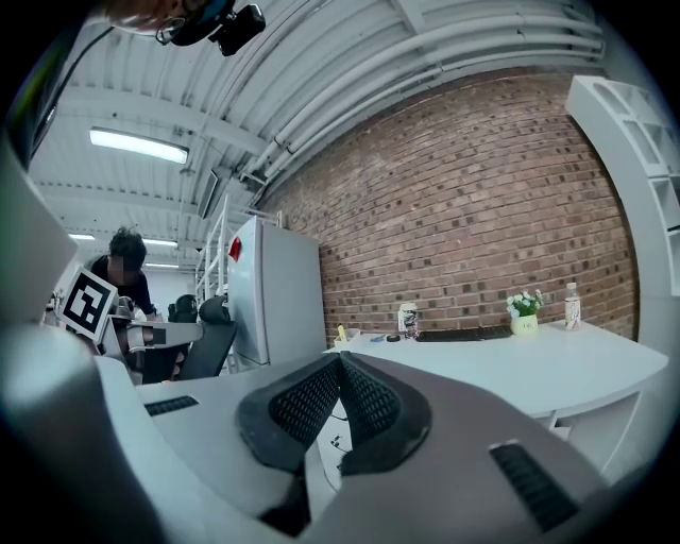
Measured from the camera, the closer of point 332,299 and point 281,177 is point 332,299.
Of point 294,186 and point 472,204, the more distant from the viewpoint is point 294,186.
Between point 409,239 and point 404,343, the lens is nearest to point 404,343.
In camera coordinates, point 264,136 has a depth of 1.45 m.
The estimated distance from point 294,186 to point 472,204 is 1.71 m.
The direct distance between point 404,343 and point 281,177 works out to 2.29 m.
